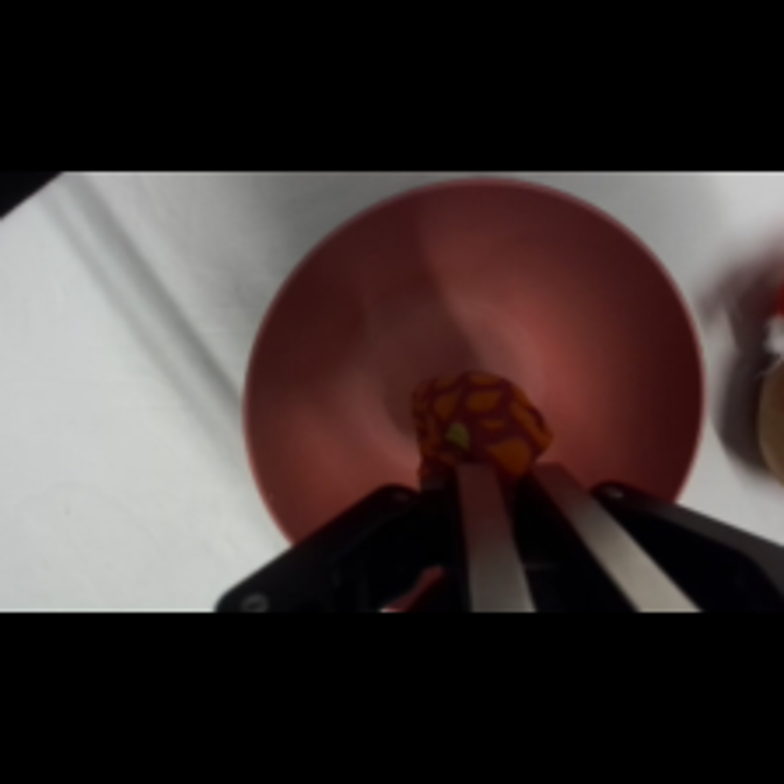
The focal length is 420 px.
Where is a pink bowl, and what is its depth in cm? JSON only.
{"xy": [540, 288], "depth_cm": 19.3}
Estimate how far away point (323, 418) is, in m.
0.207
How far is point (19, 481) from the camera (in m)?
0.232
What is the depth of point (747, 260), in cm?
20.1
